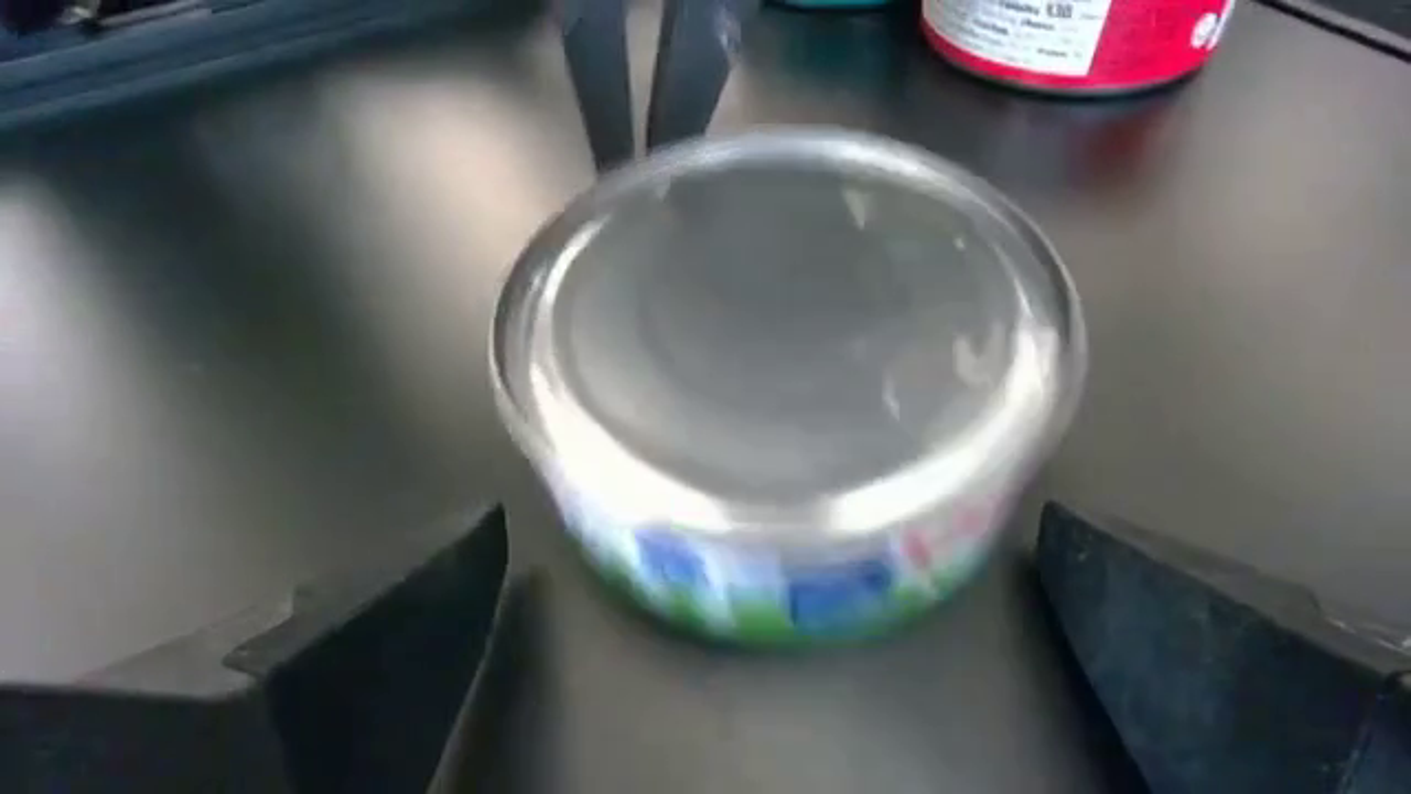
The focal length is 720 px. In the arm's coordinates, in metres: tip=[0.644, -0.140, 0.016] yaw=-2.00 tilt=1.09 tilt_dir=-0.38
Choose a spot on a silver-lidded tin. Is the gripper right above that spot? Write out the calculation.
Silver-lidded tin: at (790, 351)
Spot straight below the gripper: (777, 528)
Offset right in the picture: about 0.003 m
Offset up in the picture: about 0.019 m
Picture right, in the arm's axes = (cos(yaw), sin(yaw)) = (cos(-2.00), sin(-2.00)) = (-0.416, -0.909)
Picture up, in the arm's axes = (-sin(yaw), cos(yaw)) = (0.909, -0.416)
Move = offset right * picture right + offset up * picture up = 0.003 * (-0.416, -0.909) + 0.019 * (0.909, -0.416) = (0.016, -0.011) m
Goal = tip + move = (0.644, -0.140) + (0.016, -0.011) = (0.660, -0.151) m
Distance to move = sqrt(0.016^2 + (-0.011)^2) = 0.019 m
Lined up (within 0.02 m)? 0.019 < 0.02, so yes
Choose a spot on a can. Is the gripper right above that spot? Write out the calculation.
Can: at (1041, 45)
Spot straight below the gripper: (777, 528)
Offset right in the picture: about 0.078 m
Offset up in the picture: about 0.137 m
Picture right, in the arm's axes = (cos(yaw), sin(yaw)) = (cos(-2.00), sin(-2.00)) = (-0.416, -0.909)
Picture up, in the arm's axes = (-sin(yaw), cos(yaw)) = (0.909, -0.416)
Move = offset right * picture right + offset up * picture up = 0.078 * (-0.416, -0.909) + 0.137 * (0.909, -0.416) = (0.092, -0.128) m
Goal = tip + move = (0.644, -0.140) + (0.092, -0.128) = (0.736, -0.268) m
Distance to move = sqrt(0.092^2 + (-0.128)^2) = 0.158 m
Lined up (within 0.02 m)? 0.158 >= 0.02, so no
